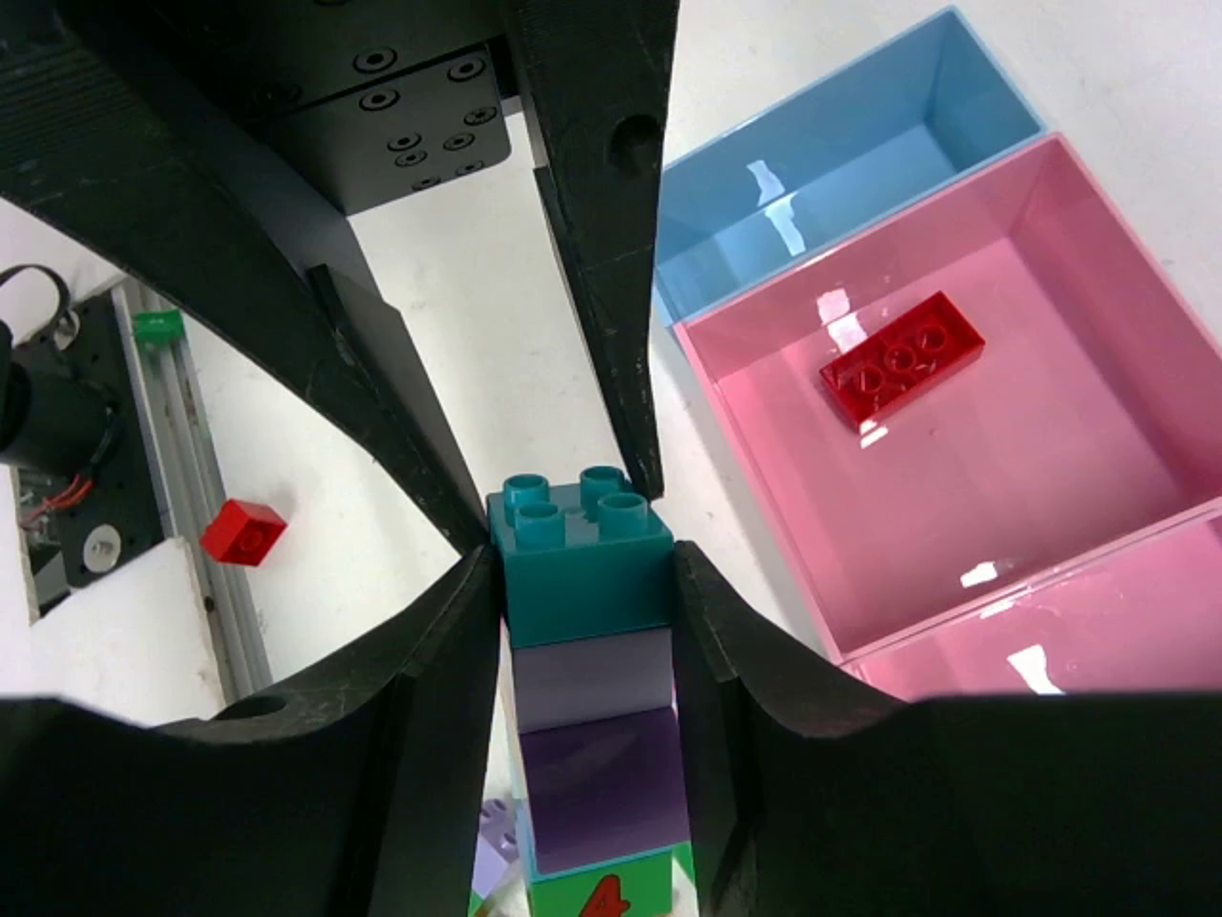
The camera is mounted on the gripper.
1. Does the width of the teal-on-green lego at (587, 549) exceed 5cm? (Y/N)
N.
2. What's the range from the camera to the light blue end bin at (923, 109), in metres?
0.367m.
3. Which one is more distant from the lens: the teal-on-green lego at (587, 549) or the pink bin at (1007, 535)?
The pink bin.
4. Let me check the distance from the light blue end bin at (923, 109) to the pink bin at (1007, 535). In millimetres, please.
210mm.
